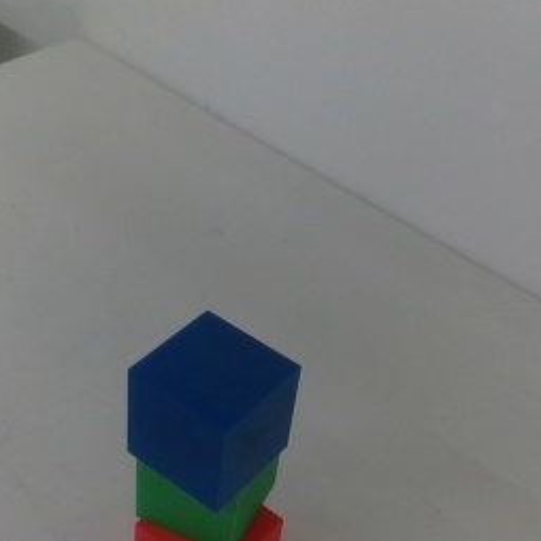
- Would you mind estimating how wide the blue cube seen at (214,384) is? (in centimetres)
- About 7.2 centimetres
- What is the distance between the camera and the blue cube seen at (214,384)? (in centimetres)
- About 38.7 centimetres
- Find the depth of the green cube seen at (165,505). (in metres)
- About 0.429 metres
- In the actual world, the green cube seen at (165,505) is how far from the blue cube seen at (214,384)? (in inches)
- About 2.9 inches
